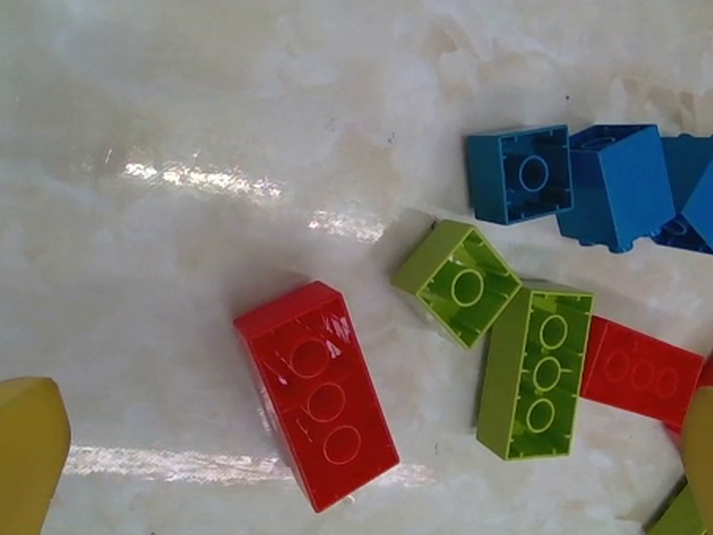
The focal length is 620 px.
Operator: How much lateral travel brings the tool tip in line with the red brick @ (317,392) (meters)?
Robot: 0.018 m left.
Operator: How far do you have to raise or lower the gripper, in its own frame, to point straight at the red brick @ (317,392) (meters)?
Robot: 0.070 m down.
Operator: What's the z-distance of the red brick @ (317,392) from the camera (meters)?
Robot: Around 0.193 m.
